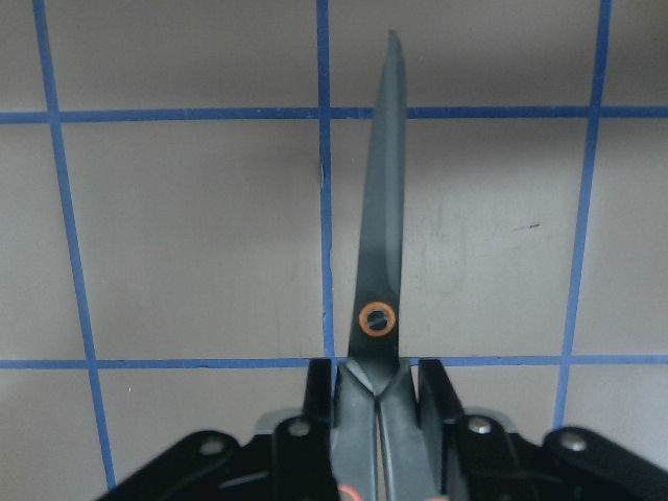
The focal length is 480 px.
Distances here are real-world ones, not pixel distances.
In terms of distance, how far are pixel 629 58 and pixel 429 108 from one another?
0.581ft

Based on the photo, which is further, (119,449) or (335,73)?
(119,449)

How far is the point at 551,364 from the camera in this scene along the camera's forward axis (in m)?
0.48

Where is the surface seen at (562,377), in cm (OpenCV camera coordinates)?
(22.3, 12.8, 48.1)

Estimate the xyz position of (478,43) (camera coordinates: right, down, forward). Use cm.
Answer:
(12.0, -17.6, 41.3)

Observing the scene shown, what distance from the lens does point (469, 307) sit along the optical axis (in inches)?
18.33

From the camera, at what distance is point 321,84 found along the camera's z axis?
42.0 cm

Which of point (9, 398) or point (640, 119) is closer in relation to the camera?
point (640, 119)

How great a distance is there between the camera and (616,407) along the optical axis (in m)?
0.49

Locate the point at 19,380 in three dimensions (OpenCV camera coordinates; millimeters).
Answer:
(-323, 133, 487)

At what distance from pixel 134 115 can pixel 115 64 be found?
1.76 inches

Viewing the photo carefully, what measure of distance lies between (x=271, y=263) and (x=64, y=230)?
0.20 metres

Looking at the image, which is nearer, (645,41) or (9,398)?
(645,41)

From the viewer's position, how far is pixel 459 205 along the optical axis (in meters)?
0.44

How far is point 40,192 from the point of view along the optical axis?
44.3cm

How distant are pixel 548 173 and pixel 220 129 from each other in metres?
0.30

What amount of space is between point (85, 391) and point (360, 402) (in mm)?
449

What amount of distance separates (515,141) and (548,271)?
128 mm

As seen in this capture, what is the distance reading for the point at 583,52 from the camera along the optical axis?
16.33 inches

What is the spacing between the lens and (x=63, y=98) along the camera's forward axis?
424mm

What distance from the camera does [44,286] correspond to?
463 mm
